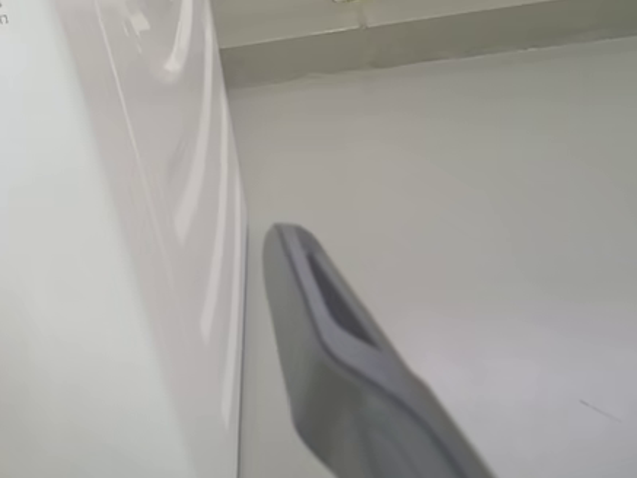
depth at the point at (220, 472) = 51.8 cm
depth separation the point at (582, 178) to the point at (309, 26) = 17.3 cm
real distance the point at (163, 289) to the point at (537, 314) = 44.7 cm
